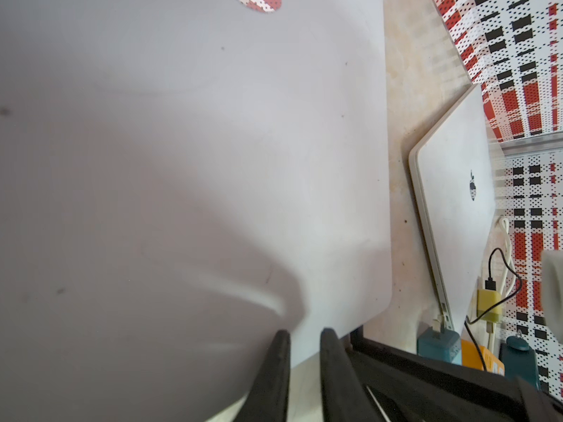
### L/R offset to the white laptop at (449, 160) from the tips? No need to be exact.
right 16 cm

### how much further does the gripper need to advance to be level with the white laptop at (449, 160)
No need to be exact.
19 cm

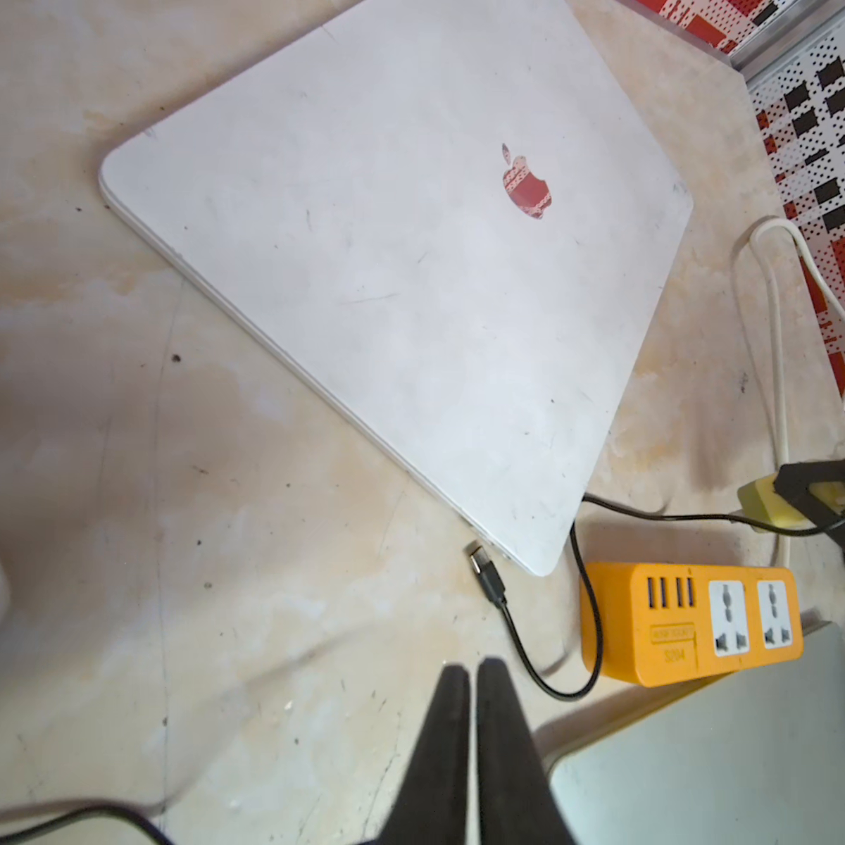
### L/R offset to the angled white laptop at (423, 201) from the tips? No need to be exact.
left 2 cm

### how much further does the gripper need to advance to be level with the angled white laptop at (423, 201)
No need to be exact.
16 cm

